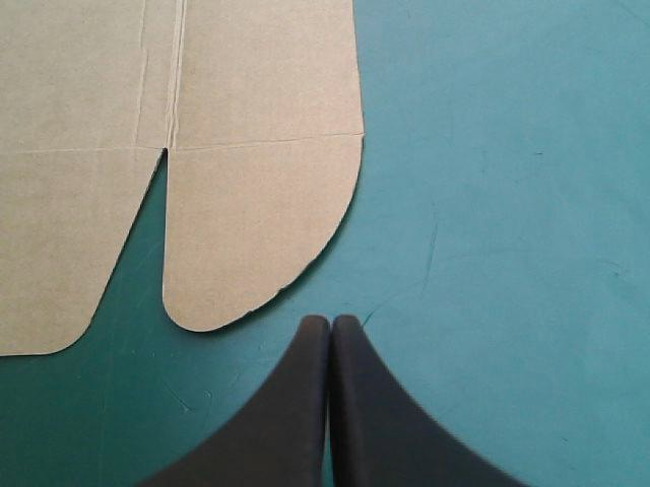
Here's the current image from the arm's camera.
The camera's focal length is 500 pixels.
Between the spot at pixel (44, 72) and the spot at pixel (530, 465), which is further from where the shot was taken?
The spot at pixel (44, 72)
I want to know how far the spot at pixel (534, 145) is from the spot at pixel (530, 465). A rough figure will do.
14 centimetres
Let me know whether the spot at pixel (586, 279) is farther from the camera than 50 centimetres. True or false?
False
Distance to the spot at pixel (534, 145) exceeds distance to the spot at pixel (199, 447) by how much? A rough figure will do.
17 centimetres
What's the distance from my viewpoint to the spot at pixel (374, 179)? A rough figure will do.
24 centimetres
